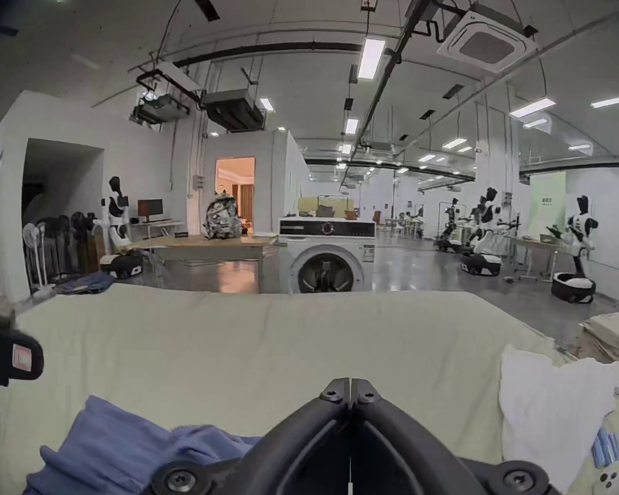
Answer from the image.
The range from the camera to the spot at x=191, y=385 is 0.40m.
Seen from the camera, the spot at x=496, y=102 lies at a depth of 4.58m.
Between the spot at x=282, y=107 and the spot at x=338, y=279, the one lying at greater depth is the spot at x=282, y=107.
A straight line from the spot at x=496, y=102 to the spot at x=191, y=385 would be 7.91m long.
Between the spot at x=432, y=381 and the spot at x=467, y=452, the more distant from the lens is the spot at x=432, y=381.
